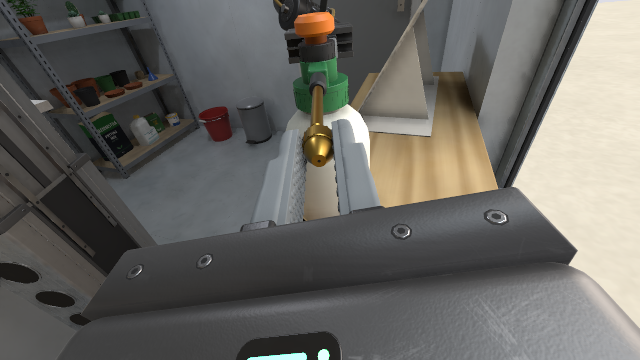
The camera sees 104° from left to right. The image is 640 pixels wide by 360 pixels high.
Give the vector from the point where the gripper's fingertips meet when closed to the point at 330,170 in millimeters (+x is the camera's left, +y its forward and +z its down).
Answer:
(-14, 159, 12)

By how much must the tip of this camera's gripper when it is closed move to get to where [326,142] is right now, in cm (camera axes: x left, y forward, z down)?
(-0.4, -1.5, 0.4)

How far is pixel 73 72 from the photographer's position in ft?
6.73

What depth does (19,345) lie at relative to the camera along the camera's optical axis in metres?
0.91

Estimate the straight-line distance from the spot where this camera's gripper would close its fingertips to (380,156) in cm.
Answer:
39.2

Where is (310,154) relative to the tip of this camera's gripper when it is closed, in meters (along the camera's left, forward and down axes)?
(0.004, -0.016, 0.011)

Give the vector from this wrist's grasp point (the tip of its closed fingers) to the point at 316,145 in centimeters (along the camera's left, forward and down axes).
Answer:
(0.1, -1.7, 0.6)

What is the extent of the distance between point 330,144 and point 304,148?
14 millimetres

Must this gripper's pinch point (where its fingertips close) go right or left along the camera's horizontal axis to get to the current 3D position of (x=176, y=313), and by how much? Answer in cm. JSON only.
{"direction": "left", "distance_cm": 3.1}

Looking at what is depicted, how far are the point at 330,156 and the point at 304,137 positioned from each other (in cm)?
2.0

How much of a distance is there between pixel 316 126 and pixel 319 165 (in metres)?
0.03

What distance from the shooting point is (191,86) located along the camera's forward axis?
2.58 metres

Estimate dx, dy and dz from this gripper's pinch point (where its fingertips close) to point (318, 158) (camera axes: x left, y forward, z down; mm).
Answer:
(0, -17, 13)

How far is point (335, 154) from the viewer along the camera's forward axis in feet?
0.38

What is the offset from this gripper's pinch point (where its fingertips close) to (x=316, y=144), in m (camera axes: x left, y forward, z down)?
(0.001, -0.016, 0.005)

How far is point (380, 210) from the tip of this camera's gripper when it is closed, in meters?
0.09

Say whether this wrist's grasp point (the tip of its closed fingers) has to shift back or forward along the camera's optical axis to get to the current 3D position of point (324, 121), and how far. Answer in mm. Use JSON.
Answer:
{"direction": "forward", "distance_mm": 147}

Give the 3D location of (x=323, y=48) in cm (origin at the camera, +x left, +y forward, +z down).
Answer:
(-0.4, 26.4, -13.7)

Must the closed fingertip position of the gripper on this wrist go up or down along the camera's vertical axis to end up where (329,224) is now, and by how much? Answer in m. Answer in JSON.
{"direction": "down", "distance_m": 0.036}

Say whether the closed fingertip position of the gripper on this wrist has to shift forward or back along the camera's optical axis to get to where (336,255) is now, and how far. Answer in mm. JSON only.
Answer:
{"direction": "back", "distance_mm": 93}
